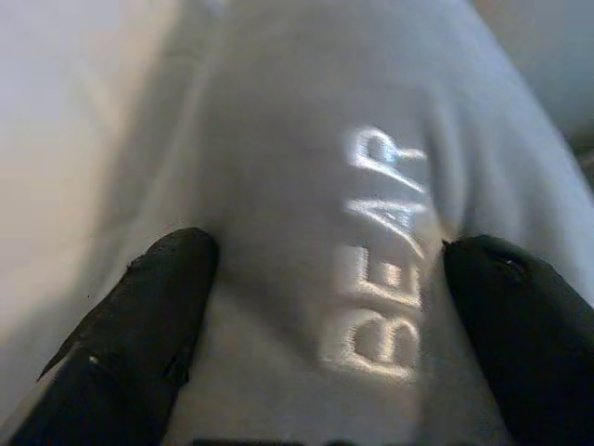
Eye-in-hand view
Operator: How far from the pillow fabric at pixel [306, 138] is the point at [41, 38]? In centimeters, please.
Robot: 16.6 cm
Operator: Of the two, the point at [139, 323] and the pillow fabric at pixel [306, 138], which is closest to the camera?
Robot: the point at [139, 323]
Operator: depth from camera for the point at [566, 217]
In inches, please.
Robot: 4.4 in
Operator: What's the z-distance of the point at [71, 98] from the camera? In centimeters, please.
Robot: 18.3 cm
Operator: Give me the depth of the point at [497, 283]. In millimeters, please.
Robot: 78 mm
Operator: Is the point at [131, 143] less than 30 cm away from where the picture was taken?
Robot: yes
